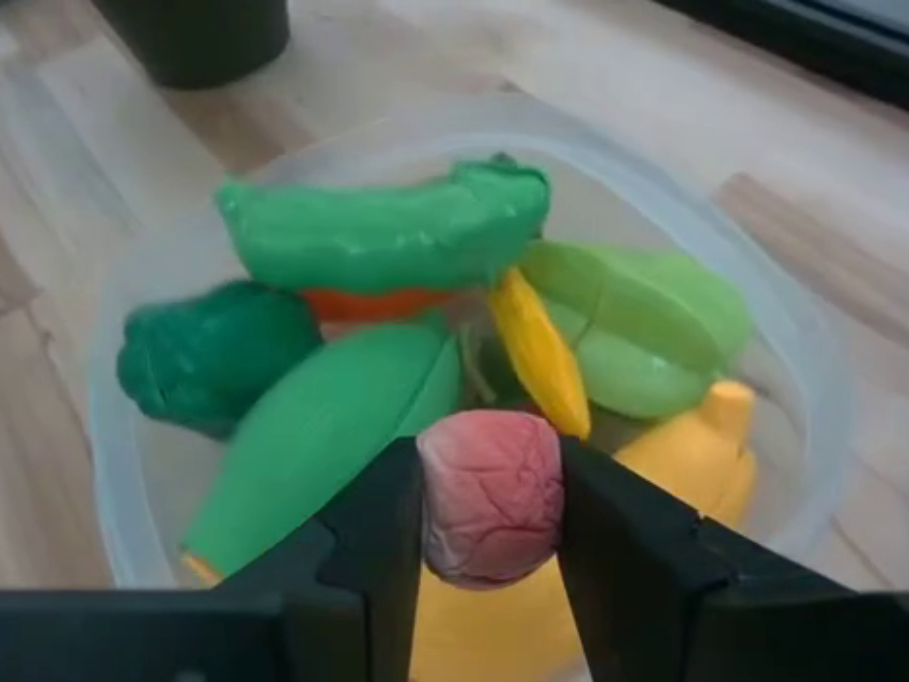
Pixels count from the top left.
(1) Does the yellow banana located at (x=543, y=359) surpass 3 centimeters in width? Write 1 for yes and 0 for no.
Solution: 0
